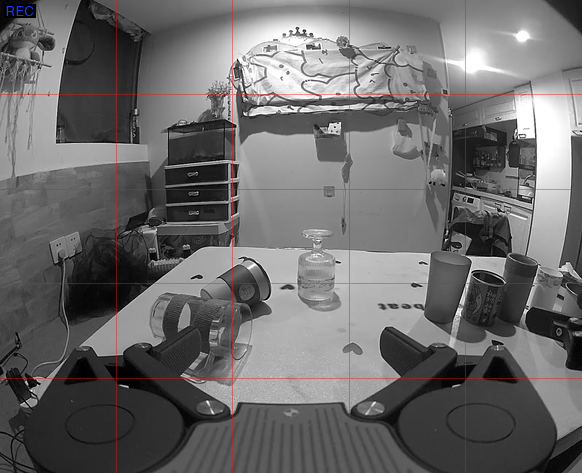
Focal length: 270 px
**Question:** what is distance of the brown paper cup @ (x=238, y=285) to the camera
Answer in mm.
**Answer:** 438

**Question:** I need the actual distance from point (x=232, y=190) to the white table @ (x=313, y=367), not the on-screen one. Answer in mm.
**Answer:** 1099

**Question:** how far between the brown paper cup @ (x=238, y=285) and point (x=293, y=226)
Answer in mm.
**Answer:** 1004

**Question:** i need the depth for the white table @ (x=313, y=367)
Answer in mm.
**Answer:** 334

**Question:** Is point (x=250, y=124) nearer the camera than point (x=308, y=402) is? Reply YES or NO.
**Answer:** NO.

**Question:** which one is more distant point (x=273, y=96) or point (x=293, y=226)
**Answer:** point (x=293, y=226)

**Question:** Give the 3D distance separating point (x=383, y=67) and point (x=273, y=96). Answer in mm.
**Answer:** 585

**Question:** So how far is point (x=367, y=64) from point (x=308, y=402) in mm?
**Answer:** 1444

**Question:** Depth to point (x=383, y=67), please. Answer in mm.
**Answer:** 1043

